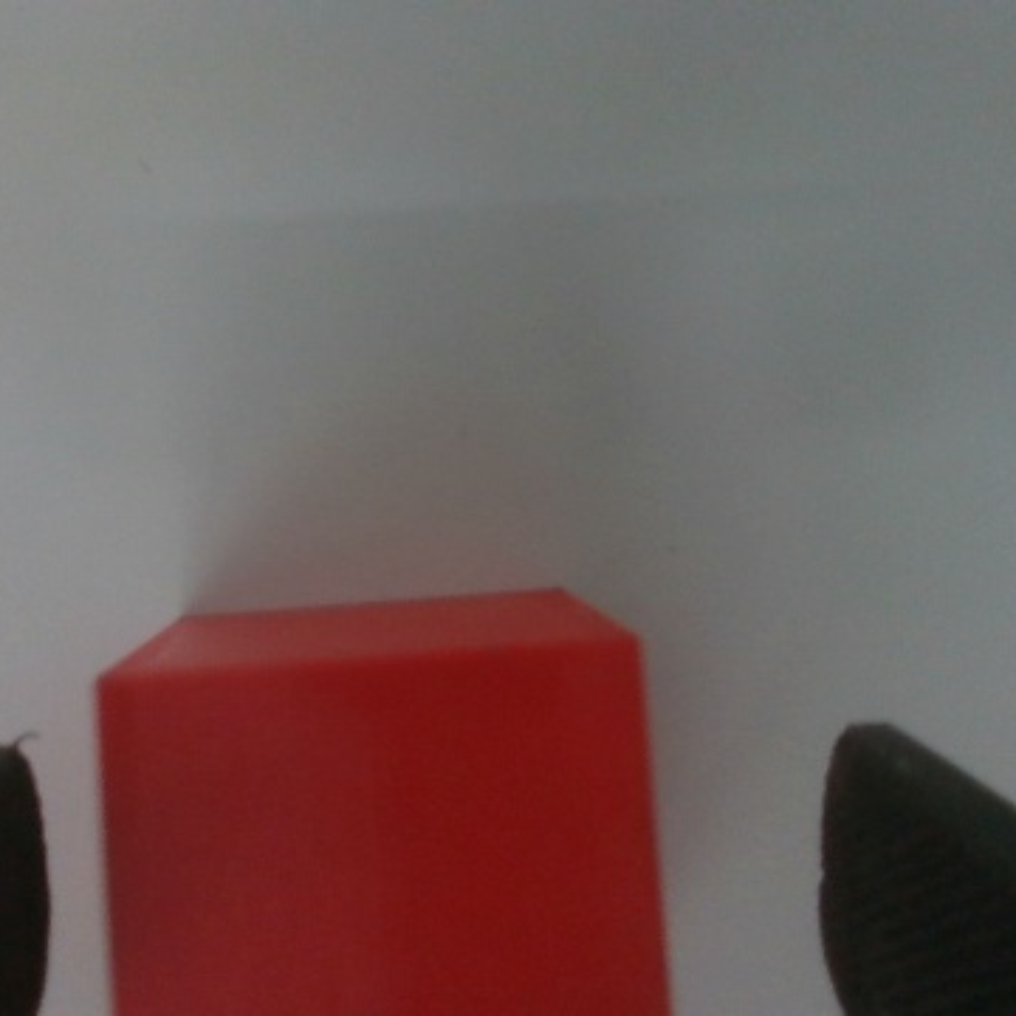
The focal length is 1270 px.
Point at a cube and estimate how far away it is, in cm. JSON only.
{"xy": [373, 819], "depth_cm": 12.1}
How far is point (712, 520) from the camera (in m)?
0.170
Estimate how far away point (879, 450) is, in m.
0.170
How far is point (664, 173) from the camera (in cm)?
16.9
